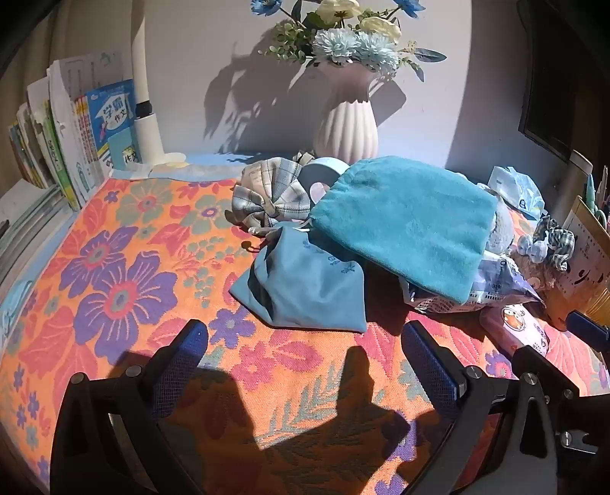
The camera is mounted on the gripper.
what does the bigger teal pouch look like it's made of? it looks like a soft, velvety fabric.
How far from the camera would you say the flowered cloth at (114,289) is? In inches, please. About 6.3 in.
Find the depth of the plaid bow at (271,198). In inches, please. About 8.8 in.
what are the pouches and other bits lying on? a bright orange floral tablecloth
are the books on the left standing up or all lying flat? some upright, some stacked flat
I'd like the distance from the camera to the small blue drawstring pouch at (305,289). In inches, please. About 5.5 in.
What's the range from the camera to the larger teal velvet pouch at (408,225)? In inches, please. About 5.5 in.
